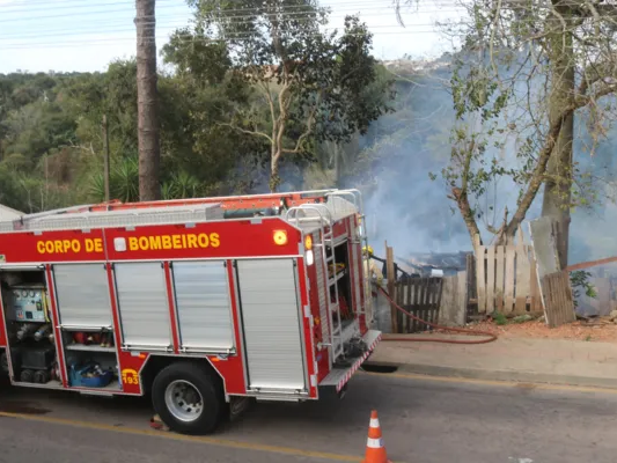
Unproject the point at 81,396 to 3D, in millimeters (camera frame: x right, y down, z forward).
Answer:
(-3197, 2327, 9149)

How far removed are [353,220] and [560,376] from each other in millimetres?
3580

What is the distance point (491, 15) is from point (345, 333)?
6801 millimetres

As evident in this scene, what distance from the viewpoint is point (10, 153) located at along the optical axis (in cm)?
3189

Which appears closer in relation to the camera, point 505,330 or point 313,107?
point 505,330

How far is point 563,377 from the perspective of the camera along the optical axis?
9246mm

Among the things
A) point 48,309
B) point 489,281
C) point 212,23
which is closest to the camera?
point 48,309

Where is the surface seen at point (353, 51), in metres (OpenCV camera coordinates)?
(1.17, -4.70, 17.40)

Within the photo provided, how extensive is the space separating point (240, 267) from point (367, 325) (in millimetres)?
2561

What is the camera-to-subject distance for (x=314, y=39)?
17.3 m

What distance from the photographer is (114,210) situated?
9886mm

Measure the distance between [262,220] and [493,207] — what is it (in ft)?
38.8

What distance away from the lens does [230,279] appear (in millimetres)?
7093

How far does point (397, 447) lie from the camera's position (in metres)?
7.14

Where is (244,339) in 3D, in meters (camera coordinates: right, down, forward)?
(-0.69, 1.17, 7.10)

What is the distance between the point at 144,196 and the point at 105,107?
625cm

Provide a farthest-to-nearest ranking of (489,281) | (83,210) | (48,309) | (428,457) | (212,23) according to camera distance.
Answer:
(212,23) → (489,281) → (83,210) → (48,309) → (428,457)

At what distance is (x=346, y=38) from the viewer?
56.8 feet

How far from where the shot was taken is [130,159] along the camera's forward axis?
17821mm

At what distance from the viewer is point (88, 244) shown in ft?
25.2

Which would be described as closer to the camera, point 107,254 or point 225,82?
point 107,254

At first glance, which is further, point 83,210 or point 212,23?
point 212,23

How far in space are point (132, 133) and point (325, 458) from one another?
14057 mm
